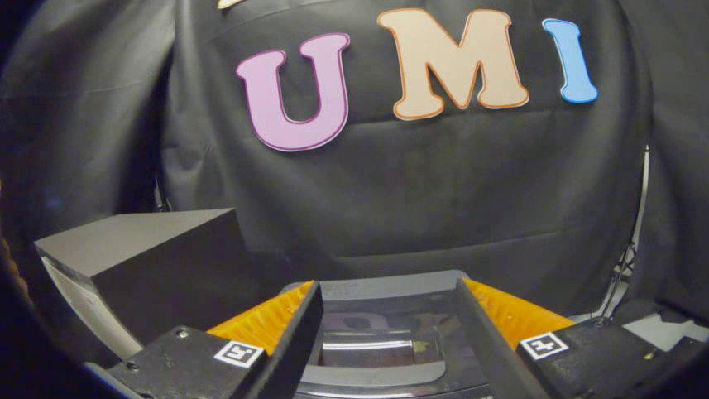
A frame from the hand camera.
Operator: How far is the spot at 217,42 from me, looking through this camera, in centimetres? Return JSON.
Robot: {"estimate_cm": 58.4}
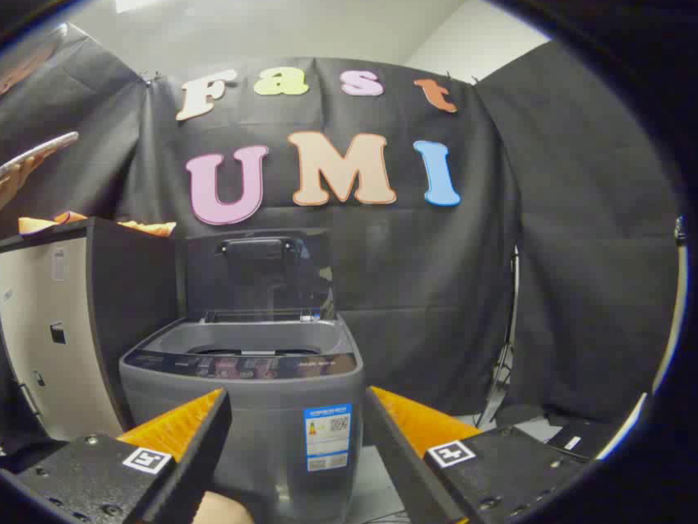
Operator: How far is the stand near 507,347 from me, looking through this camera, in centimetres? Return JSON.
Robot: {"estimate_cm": 91.1}
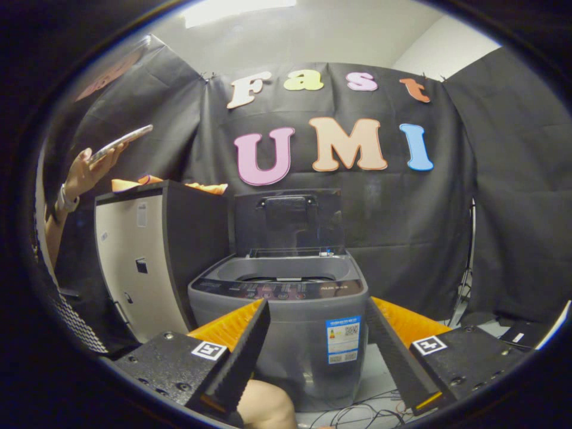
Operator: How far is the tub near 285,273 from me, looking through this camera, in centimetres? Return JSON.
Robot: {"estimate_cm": 56.3}
